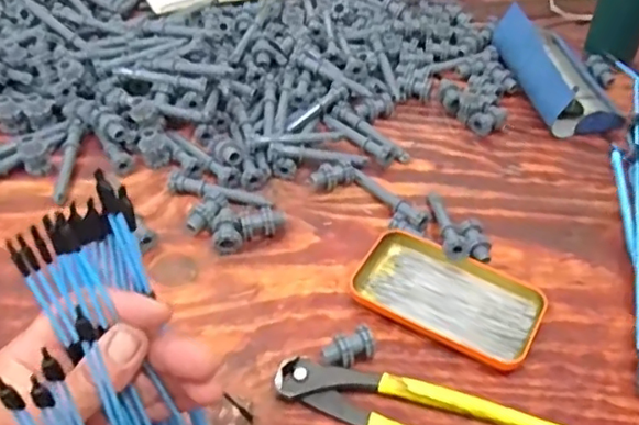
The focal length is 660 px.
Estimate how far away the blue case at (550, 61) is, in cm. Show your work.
Edge pixels: (510, 4), (605, 132)
True size ≈ 17.2 cm
Size in the image = √((605 - 510)² + (132 - 4)²) = 159 px
Depth = focal length · true size / size in the image = 660 · 17.2 / 159 = 71.4 cm
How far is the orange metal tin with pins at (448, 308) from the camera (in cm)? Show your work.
Edge pixels: (364, 257), (534, 338)
True size ≈ 14.8 cm
Size in the image = √((534 - 364)² + (338 - 257)²) = 188 px
Depth = focal length · true size / size in the image = 660 · 14.8 / 188 = 52.0 cm
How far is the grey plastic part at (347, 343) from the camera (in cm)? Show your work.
Edge pixels: (321, 361), (373, 337)
True size ≈ 4.2 cm
Size in the image = √((373 - 321)² + (361 - 337)²) = 57 px
Depth = focal length · true size / size in the image = 660 · 4.2 / 57 = 48.6 cm
